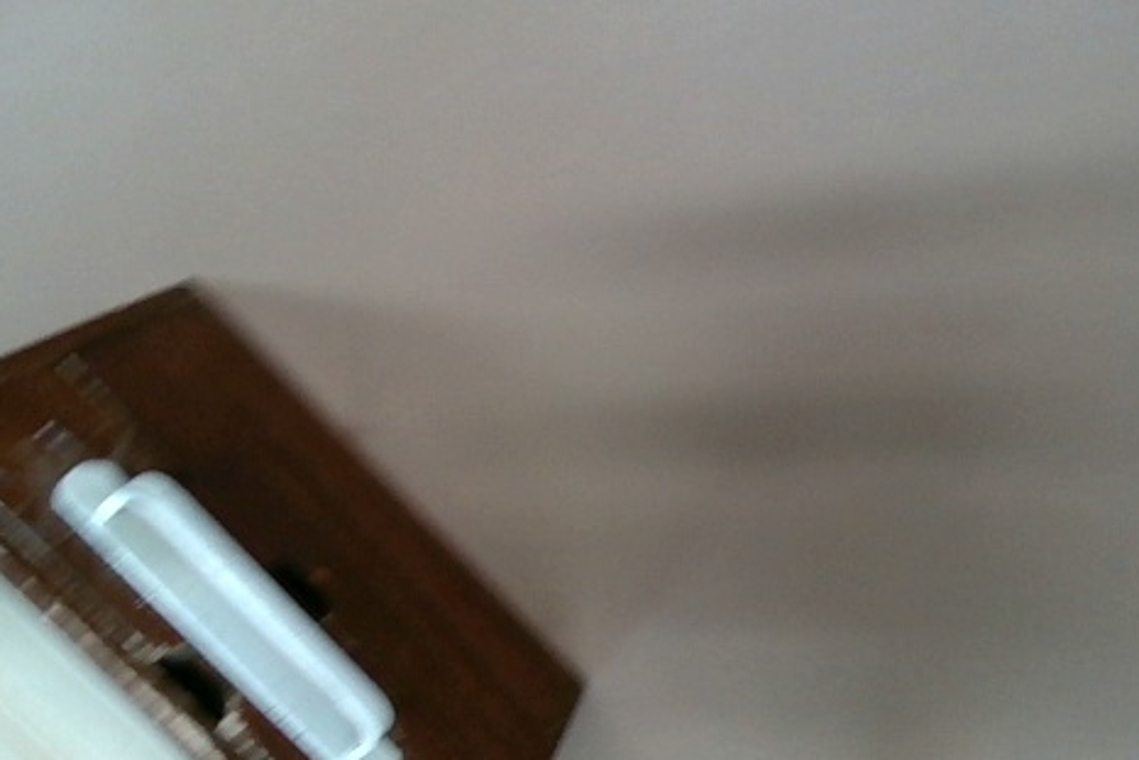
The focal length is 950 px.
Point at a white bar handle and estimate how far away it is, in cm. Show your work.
Location: (235, 624)
Edge pixels: (202, 656), (275, 583)
Apparent size = sqrt((275 - 202)^2 + (656 - 583)^2) = 103 px
Physical size: about 4.5 cm
Depth = focal length * physical size / apparent size = 950 * 4.5 / 103 = 41.5 cm
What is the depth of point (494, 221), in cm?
48.9
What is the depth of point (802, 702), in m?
0.58
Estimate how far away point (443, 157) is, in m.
0.48
